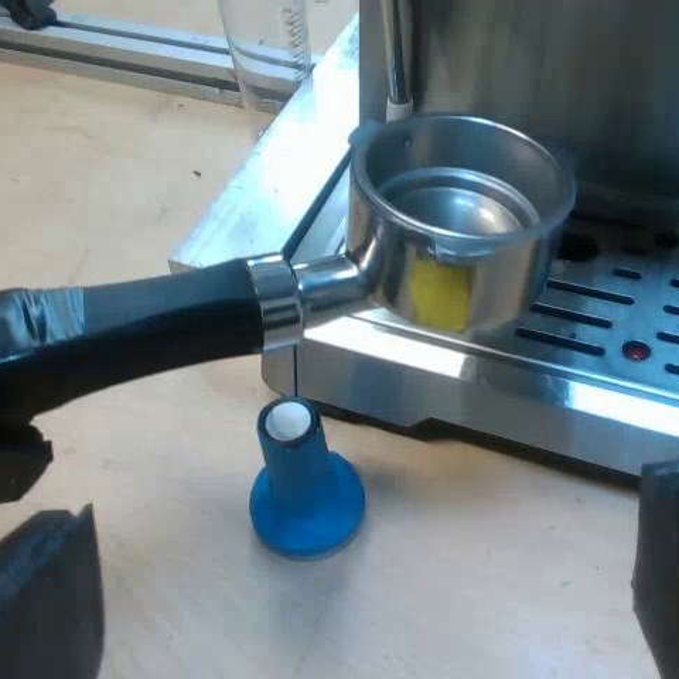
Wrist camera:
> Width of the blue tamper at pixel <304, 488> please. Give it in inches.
1.8 inches
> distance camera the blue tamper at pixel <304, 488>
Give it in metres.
The camera is 0.346 metres from the blue tamper at pixel <304, 488>.
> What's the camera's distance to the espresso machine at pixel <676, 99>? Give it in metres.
Close to 0.370 metres.
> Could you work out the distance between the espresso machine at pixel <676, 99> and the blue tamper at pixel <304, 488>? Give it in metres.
I get 0.227 metres.
